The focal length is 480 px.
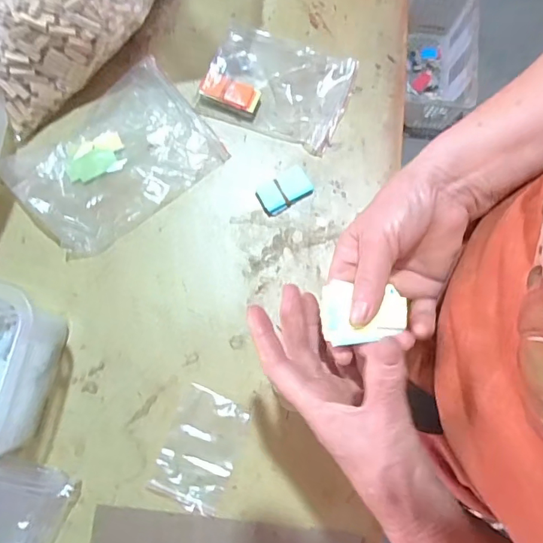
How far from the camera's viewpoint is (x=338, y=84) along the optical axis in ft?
1.952

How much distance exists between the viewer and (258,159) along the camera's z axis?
0.580 metres

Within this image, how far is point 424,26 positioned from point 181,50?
109.7 cm

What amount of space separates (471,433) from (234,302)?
0.326m

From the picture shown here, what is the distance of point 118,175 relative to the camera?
563mm

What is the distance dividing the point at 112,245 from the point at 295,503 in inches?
13.79

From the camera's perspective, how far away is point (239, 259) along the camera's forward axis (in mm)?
560

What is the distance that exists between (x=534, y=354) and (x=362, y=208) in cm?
36.2

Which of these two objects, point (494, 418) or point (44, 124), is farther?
point (44, 124)

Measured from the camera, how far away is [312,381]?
0.322 m

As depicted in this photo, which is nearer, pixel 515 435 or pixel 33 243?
pixel 515 435

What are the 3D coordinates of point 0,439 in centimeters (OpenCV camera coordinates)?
(-23.8, 14.7, 42.1)

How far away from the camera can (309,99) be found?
0.579 meters

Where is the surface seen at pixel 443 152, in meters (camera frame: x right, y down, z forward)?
(0.115, -0.080, 0.321)

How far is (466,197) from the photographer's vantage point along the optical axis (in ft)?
1.055

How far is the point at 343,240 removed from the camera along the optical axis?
33.9 centimetres

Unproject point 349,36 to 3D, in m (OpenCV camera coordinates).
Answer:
(0.100, -0.302, 0.615)

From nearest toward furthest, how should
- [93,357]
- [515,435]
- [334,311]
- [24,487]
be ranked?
[515,435] < [334,311] < [24,487] < [93,357]

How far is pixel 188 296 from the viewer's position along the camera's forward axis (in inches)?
21.89

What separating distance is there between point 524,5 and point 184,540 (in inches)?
61.04

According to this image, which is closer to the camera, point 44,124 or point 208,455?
point 208,455

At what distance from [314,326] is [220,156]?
0.975 ft

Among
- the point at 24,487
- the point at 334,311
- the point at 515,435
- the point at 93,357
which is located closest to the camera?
the point at 515,435
